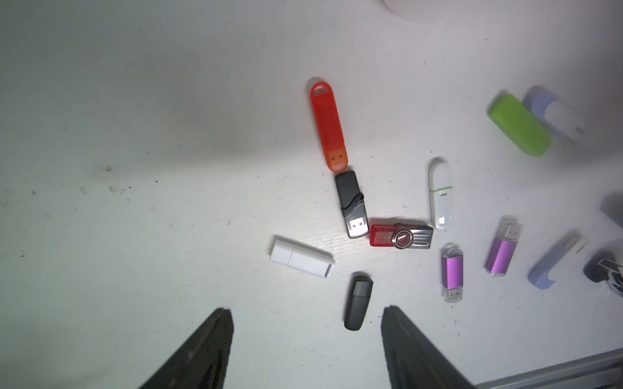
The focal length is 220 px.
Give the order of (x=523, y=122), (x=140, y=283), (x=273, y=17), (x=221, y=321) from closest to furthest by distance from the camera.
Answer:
(x=221, y=321), (x=273, y=17), (x=523, y=122), (x=140, y=283)

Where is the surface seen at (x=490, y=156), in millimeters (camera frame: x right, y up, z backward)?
(151, 30, -187)

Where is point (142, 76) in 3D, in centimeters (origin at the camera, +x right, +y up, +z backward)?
(-12.1, 7.9, -15.6)

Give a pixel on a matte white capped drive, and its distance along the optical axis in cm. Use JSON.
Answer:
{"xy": [300, 258], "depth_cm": 19.1}

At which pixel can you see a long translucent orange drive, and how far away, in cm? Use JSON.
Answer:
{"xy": [327, 124], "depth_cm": 16.5}

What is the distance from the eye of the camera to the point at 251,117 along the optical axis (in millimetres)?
167

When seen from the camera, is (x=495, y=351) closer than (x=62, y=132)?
No

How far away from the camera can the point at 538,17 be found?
0.532 feet

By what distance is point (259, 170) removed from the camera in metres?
0.18

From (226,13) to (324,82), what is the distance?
8.0 centimetres

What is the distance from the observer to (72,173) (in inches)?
6.66

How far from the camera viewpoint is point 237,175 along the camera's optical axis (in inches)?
7.00

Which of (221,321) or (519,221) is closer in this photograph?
(221,321)

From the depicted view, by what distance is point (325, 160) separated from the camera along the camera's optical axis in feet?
0.59

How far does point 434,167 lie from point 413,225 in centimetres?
4.9

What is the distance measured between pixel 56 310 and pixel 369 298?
283 millimetres

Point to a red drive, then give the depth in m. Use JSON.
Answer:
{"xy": [402, 236], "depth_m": 0.188}

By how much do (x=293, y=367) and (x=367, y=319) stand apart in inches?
3.61

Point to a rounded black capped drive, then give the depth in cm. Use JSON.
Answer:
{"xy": [358, 301], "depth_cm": 20.6}

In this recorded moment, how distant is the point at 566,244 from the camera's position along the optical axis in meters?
0.21

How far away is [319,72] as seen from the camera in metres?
0.16
